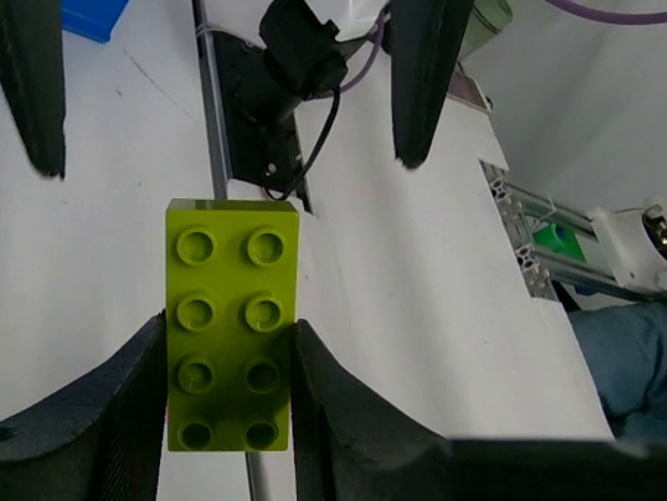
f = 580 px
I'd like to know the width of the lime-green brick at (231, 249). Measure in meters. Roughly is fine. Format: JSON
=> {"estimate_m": 0.03}
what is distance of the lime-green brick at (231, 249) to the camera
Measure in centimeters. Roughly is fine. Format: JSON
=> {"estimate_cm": 13}
